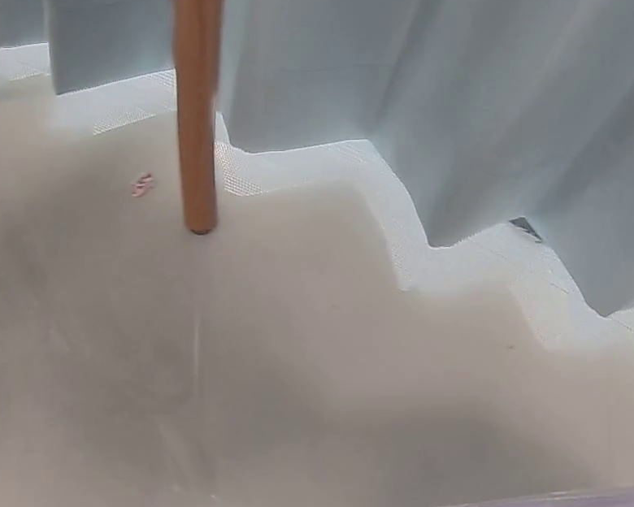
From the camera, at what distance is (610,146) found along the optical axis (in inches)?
12.11

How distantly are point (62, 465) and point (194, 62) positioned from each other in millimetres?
245

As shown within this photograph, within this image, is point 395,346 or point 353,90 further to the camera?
point 353,90

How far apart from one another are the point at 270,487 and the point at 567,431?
25.0 cm

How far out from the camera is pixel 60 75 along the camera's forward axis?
36.3 cm

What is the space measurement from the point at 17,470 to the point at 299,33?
0.35 meters

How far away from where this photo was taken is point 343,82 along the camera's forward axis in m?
0.37

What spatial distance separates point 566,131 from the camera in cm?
29.6

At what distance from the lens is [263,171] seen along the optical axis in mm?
405

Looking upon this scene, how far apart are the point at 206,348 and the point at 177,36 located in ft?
0.64

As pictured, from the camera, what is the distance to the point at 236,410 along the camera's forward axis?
0.854ft

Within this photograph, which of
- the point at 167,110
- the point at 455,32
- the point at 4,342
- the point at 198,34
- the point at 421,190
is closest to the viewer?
the point at 198,34

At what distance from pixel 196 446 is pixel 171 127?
1.022 feet

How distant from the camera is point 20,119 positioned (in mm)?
387

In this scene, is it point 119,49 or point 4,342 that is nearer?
point 4,342

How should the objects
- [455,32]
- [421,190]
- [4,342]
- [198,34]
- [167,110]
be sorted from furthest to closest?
[167,110] → [421,190] → [455,32] → [4,342] → [198,34]

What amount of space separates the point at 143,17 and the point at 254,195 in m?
0.20

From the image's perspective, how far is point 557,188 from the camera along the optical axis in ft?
1.19

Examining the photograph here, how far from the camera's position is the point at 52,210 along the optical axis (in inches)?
12.91

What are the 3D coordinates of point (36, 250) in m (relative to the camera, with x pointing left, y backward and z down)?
(0.219, -0.302, -0.008)

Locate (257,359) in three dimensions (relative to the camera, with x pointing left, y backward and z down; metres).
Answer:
(0.042, -0.286, 0.073)

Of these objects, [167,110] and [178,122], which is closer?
[178,122]

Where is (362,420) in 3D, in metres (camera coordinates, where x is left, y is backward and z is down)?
(-0.030, -0.271, 0.114)
